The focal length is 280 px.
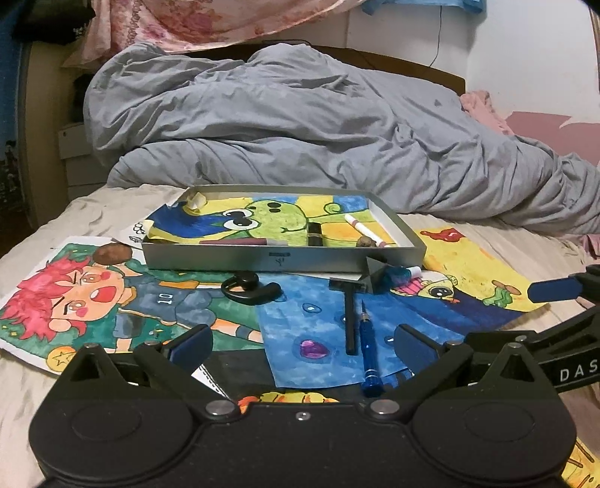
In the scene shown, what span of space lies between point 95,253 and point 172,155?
0.36 meters

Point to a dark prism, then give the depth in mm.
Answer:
(375, 272), 315 mm

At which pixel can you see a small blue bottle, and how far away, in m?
(399,276), 0.329 m

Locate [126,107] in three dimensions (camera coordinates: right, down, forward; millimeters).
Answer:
(-498, -431, 593)

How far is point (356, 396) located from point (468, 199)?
1.644 feet

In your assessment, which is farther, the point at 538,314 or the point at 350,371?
the point at 538,314

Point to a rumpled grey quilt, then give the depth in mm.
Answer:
(300, 124), 564 mm

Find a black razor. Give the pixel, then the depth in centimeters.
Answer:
(349, 311), 26.9 centimeters

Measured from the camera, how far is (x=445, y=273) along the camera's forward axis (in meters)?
0.35

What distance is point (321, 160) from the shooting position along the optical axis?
1.829 feet

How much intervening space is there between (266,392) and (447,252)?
350 mm

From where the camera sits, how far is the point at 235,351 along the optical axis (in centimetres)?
21.7

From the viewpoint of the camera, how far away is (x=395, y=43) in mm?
1094

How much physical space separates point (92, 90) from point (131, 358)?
3.033ft

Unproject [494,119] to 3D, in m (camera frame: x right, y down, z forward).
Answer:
(0.765, -0.560, 0.832)

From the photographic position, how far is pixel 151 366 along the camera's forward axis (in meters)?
0.07

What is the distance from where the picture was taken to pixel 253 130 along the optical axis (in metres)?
0.58

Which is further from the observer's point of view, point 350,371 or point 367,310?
point 367,310

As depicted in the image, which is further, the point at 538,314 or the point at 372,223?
the point at 372,223

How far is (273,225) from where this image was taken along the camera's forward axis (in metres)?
0.45

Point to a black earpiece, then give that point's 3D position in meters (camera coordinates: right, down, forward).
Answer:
(249,289), at (-0.058, 0.031, 0.300)

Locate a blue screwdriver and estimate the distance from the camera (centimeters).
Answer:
(369, 356), 22.3 centimeters

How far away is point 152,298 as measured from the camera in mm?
269
